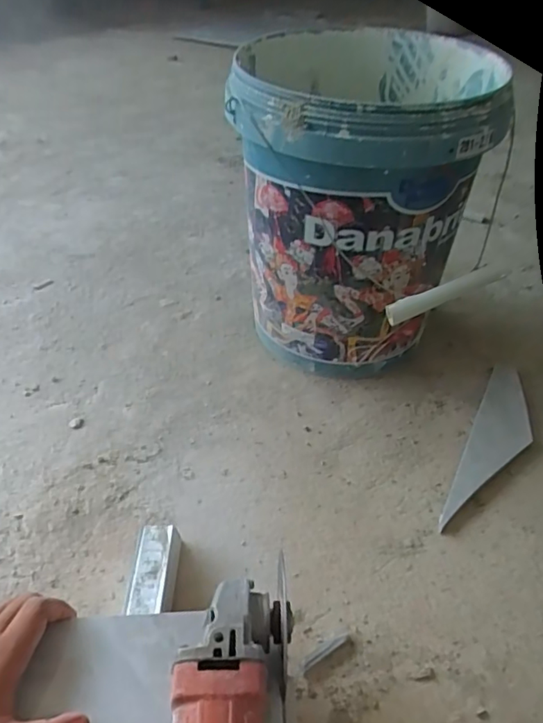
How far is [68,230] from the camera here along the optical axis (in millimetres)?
1044

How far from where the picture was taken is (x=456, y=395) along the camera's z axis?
71.8 centimetres

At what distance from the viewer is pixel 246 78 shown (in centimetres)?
53.0

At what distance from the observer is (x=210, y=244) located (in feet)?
3.340

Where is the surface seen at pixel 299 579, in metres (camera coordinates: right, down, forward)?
(0.027, 0.212, 0.528)

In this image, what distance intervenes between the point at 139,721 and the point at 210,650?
0.298 ft

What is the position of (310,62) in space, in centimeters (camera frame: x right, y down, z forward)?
(5.1, -38.9, 70.2)

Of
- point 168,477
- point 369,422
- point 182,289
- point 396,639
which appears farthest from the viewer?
point 182,289

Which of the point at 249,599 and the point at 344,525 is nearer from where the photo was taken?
the point at 249,599

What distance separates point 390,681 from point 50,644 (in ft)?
0.936

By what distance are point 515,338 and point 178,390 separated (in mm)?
495

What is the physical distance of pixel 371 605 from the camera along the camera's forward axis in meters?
0.509

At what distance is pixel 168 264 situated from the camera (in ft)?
3.164

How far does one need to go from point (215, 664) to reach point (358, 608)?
19.2 centimetres

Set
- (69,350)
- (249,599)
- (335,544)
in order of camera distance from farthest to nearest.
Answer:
1. (69,350)
2. (335,544)
3. (249,599)

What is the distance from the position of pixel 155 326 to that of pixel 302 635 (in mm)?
494

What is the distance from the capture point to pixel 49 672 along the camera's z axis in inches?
16.62

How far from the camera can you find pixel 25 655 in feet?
1.319

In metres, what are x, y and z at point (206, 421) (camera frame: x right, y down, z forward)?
(-0.082, 0.076, 0.688)

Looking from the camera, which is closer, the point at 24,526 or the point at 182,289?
the point at 24,526

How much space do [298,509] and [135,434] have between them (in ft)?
0.724

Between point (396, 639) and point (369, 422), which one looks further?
point (369, 422)

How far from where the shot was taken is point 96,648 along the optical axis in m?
0.437
